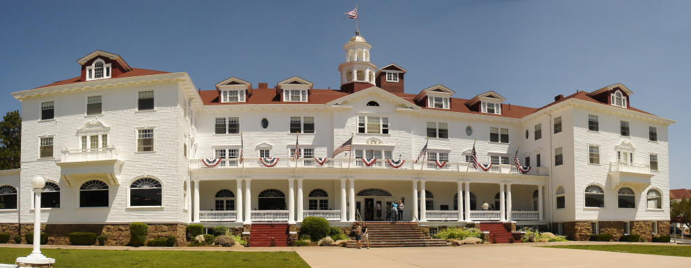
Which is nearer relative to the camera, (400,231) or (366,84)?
(400,231)

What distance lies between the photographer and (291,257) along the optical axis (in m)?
25.8

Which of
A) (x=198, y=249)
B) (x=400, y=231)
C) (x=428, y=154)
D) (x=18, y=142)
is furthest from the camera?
(x=18, y=142)

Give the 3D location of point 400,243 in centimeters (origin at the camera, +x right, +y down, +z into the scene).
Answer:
(311, 618, 3625)

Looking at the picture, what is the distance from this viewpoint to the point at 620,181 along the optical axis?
44.7 meters

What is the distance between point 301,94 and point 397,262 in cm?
2433

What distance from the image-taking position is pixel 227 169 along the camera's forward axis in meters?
40.3

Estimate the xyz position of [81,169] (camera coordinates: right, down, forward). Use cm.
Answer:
(-1523, 206, 3697)

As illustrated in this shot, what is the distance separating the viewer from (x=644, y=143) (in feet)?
157

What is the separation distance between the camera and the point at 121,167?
1469 inches

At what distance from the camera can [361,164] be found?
42.1m

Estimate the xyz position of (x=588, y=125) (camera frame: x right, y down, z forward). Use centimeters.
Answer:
(1702, -61, 4488)

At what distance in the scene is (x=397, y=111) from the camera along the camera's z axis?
4534 centimetres

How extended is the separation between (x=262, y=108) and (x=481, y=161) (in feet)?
55.2

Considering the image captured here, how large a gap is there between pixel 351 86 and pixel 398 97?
668 cm

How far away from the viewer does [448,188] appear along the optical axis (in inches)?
1858

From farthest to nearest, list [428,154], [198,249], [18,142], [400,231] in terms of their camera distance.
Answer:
1. [18,142]
2. [428,154]
3. [400,231]
4. [198,249]

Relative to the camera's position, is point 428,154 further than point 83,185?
Yes

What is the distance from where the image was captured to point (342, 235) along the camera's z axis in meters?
38.0

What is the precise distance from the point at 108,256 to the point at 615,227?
3437cm

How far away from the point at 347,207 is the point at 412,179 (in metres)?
5.15

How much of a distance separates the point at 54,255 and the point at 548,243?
27472 mm

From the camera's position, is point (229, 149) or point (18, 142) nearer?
point (229, 149)
